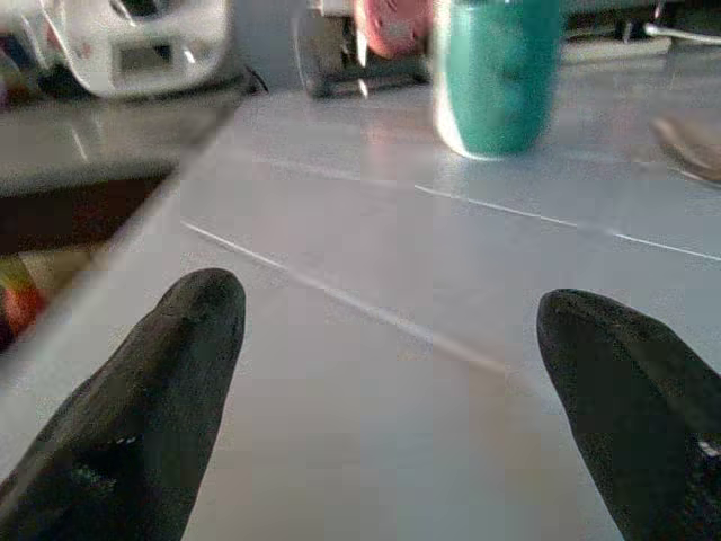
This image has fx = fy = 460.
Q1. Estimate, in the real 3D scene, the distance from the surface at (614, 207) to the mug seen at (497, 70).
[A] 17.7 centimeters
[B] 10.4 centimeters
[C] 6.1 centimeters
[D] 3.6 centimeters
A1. [B] 10.4 centimeters

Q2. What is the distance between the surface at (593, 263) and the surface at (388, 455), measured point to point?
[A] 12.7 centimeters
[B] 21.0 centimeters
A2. [A] 12.7 centimeters

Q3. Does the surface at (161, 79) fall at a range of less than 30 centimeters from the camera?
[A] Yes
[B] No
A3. [B] No

